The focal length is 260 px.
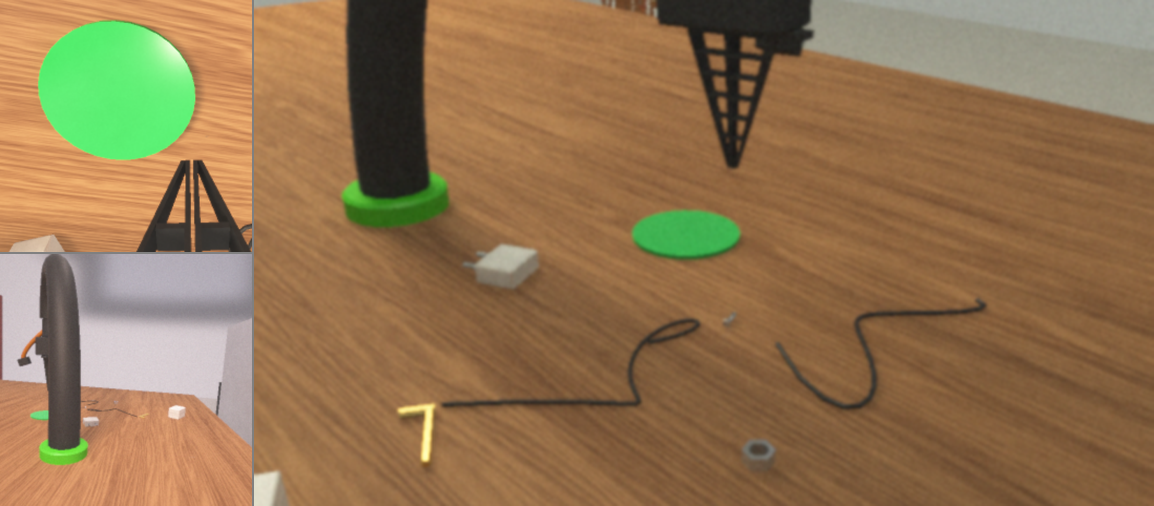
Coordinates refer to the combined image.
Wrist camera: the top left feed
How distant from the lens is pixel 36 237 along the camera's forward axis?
0.247 m

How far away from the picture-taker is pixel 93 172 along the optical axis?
0.202 metres

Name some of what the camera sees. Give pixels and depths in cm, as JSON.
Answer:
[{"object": "coaster", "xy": [117, 89], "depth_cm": 15.9}]

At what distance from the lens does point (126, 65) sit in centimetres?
14.9

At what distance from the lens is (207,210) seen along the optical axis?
207 millimetres
